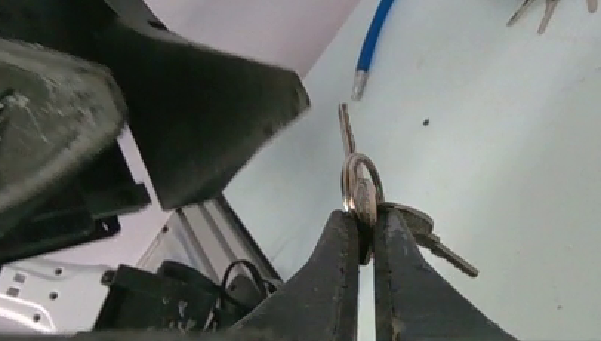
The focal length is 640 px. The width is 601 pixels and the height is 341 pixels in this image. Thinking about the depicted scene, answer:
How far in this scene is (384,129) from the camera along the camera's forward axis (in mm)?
585

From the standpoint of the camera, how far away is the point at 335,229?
0.128 m

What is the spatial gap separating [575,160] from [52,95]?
0.359m

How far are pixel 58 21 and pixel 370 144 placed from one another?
1.253ft

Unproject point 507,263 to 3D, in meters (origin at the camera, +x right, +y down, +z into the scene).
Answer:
(0.139, 0.062, 0.417)

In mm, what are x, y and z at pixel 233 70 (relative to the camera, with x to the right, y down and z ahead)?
(-20, -30, 195)

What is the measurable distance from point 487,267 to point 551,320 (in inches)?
2.48

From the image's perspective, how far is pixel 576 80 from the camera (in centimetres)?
44.0

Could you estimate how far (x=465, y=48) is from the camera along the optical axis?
54.9 centimetres

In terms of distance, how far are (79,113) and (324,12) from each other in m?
0.678

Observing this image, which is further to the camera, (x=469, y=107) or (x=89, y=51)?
(x=469, y=107)

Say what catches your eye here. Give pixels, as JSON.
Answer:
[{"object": "steel ring", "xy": [363, 184]}]

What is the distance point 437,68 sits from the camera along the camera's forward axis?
56.5cm

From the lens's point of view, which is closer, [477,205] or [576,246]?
[576,246]

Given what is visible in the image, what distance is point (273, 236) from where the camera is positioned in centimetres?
63.9

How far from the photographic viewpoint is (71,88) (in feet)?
0.461

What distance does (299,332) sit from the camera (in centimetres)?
8.1

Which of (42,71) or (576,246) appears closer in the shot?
(42,71)
